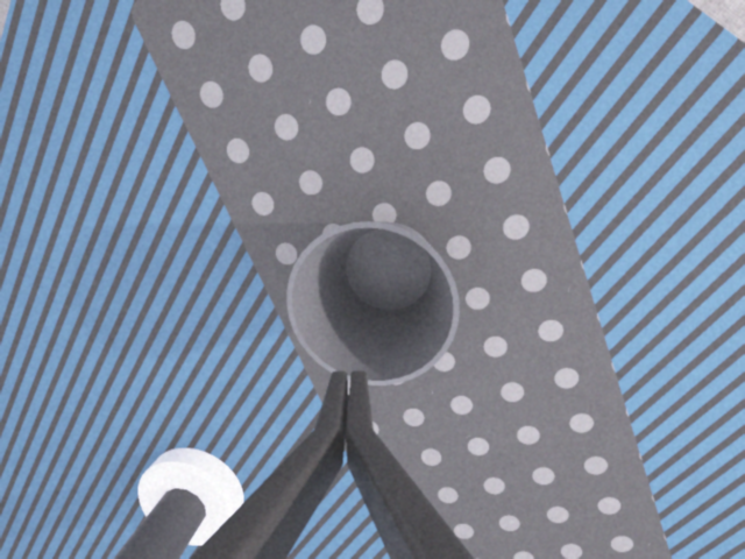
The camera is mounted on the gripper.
Based on the hand-eye camera, up or down to aim at the surface at <661, 41>?
Answer:
Go up to aim at the surface at <661, 41>.
Based on the hand-eye camera, up or down to aim at the surface at <572, 86>?
Answer:
Go up to aim at the surface at <572, 86>.
If the jaws kept going straight ahead, would they pass within 2 cm of the cup seen at <373, 302>? Answer yes or no.
Answer:
no
From the camera, how far is the cup seen at <373, 302>?
Answer:
Around 30.0 cm.
Estimate the distance between the fingertips and the surface at <584, 288>.
Answer:
20.7 cm away.
